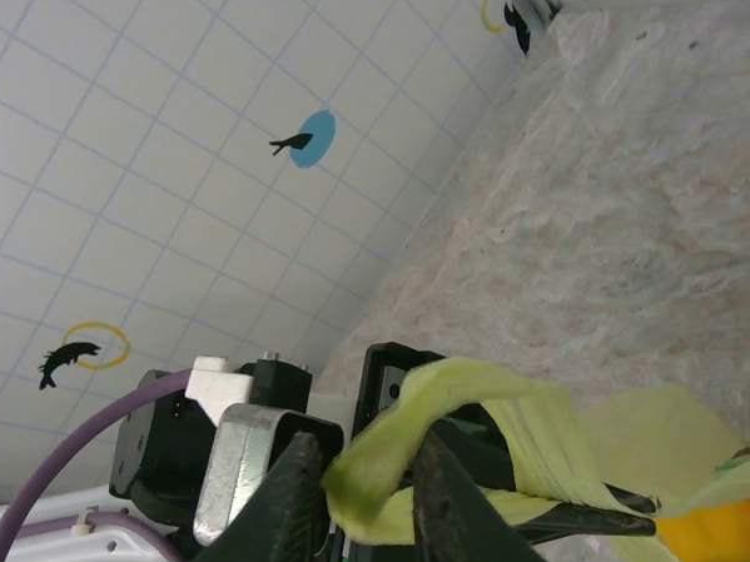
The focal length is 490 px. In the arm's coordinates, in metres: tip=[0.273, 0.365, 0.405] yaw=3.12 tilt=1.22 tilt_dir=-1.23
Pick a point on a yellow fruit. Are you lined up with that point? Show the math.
Yellow fruit: pixel (704, 543)
Spot straight below the gripper: (558, 512)
Offset right in the image ≈ -0.029 m (measured parallel to the ground, though from here the point appears right of the landing spot)
Offset up in the image ≈ 0.019 m (measured parallel to the ground, though from here the point appears below the landing spot)
Image right, in the arm's axes = (cos(yaw), sin(yaw)) = (cos(3.12), sin(3.12)) = (-1.000, 0.022)
Image up, in the arm's axes = (-sin(yaw), cos(yaw)) = (-0.022, -1.000)
Move = offset right * image right + offset up * image up = -0.029 * (-1.000, 0.022) + 0.019 * (-0.022, -1.000) = (0.029, -0.020) m
New position = tip + move = (0.273, 0.365) + (0.029, -0.020) = (0.302, 0.345) m
Distance to move = sqrt(0.029^2 + (-0.020)^2) = 0.035 m
Lined up (within 0.02 m)? 0.035 >= 0.02, so no
